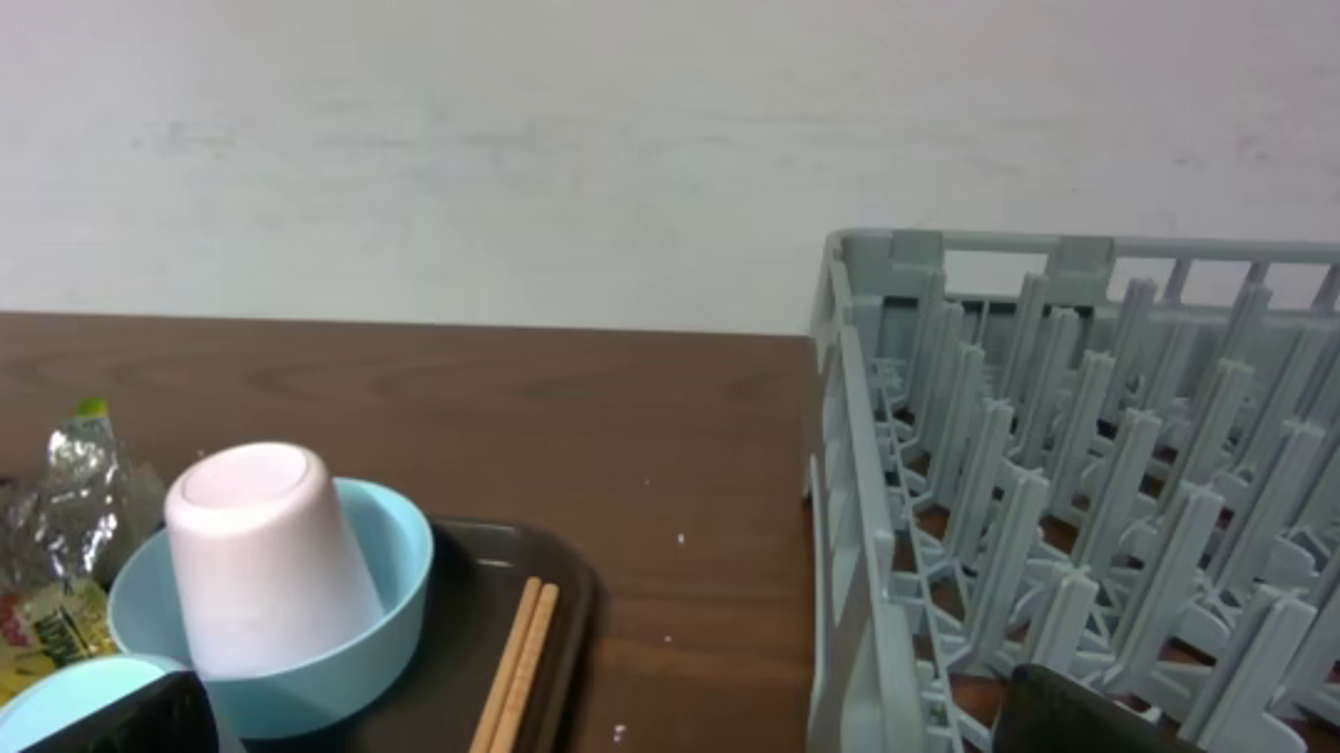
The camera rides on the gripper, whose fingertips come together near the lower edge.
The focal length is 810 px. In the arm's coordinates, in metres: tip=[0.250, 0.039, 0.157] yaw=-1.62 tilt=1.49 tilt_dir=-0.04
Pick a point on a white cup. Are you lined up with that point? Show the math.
White cup: at (272, 567)
Going straight down, the gripper lands: below the image
Error right in the image ≈ -0.115 m
Error up in the image ≈ 0.153 m
Image right, in the arm's axes = (cos(yaw), sin(yaw)) = (cos(-1.62), sin(-1.62)) = (-0.049, -0.999)
Image up, in the arm's axes = (-sin(yaw), cos(yaw)) = (0.999, -0.049)
Move = error right × image right + error up × image up = -0.115 × (-0.049, -0.999) + 0.153 × (0.999, -0.049) = (0.158, 0.107) m
Goal = tip + move = (0.250, 0.039) + (0.158, 0.107) = (0.408, 0.146) m
Distance to move = √(0.158² + 0.107²) = 0.191 m
Lined up (within 0.02 m)? 0.191 ≥ 0.02, so no
